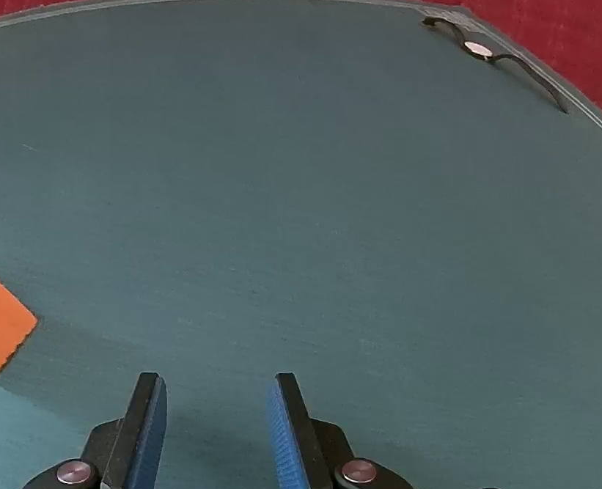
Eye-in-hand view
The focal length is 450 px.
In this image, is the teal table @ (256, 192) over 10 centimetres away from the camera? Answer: Yes.
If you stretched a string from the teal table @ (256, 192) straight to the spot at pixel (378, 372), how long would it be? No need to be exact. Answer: The Euclidean distance from the teal table @ (256, 192) to the spot at pixel (378, 372) measures 10 centimetres.
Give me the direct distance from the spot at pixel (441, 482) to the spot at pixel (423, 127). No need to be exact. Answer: Measured in 3D, the distance from the spot at pixel (441, 482) to the spot at pixel (423, 127) is 21 centimetres.
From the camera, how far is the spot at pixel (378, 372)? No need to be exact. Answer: From the lens, the spot at pixel (378, 372) is about 15 centimetres away.
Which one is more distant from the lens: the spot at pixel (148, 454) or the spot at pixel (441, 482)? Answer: When the spot at pixel (148, 454) and the spot at pixel (441, 482) are compared by camera distance, the farther is the spot at pixel (441, 482).
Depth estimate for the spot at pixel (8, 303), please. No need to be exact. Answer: From the lens, the spot at pixel (8, 303) is about 13 centimetres away.
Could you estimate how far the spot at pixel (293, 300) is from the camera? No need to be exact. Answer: From where the picture was taken, the spot at pixel (293, 300) is about 17 centimetres away.
